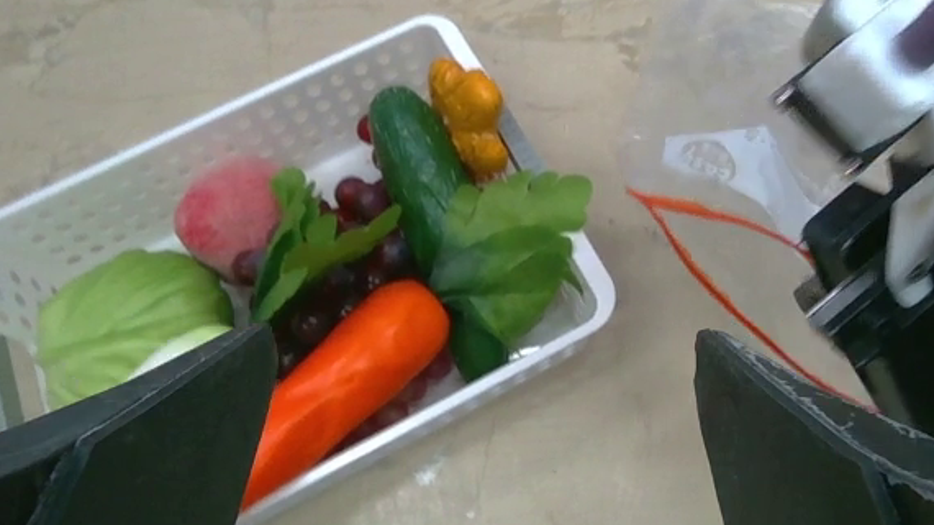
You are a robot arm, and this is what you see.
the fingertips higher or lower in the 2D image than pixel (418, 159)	lower
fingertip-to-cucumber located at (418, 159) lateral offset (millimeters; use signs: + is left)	+44
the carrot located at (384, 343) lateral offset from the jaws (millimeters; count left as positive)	+54
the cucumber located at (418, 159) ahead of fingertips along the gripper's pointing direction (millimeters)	190
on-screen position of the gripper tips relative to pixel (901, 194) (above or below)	below
